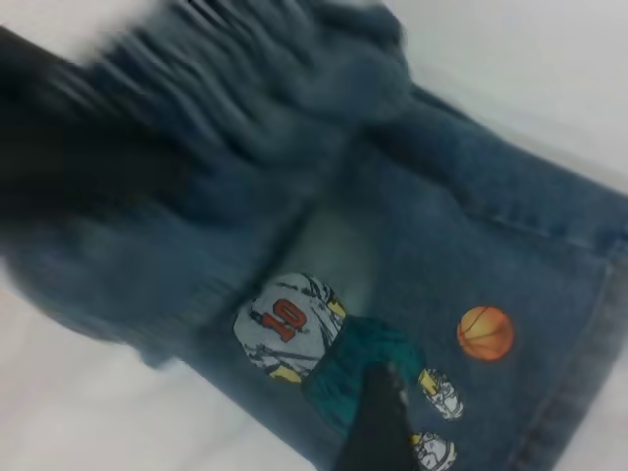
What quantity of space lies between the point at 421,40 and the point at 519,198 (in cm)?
11.5

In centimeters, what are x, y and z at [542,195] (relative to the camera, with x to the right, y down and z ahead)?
(12.4, -2.4, 32.1)

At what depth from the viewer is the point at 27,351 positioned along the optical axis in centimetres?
43.6

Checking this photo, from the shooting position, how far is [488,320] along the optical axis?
0.314m

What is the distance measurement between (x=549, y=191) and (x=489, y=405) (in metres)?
0.117

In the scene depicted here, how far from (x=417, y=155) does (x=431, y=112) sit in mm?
27

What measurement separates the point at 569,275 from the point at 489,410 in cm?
8.1

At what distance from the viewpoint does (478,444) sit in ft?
1.001

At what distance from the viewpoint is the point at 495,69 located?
0.344 meters

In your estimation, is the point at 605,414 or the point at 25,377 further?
the point at 25,377

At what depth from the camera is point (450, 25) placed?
0.359 m

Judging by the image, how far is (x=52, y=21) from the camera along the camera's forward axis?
49.7cm

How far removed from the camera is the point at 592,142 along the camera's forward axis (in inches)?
12.50

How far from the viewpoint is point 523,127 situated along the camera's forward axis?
0.333 m

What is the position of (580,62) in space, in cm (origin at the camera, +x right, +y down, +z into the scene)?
(14.8, -9.7, 32.8)

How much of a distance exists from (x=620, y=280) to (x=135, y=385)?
294mm

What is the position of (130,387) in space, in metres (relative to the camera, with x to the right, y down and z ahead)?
(-0.117, 0.096, 0.394)

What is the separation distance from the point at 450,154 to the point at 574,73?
78 millimetres

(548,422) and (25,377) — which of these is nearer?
(548,422)

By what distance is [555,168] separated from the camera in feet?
1.054
